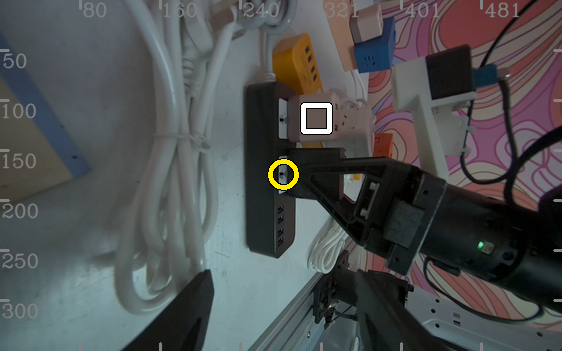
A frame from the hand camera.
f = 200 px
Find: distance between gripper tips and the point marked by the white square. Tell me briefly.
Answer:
Looks like 13.6 cm.
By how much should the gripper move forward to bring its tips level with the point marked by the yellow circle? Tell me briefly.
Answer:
11.2 cm from the fingertips.
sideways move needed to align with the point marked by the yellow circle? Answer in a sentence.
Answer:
It comes to 0.1 cm right.
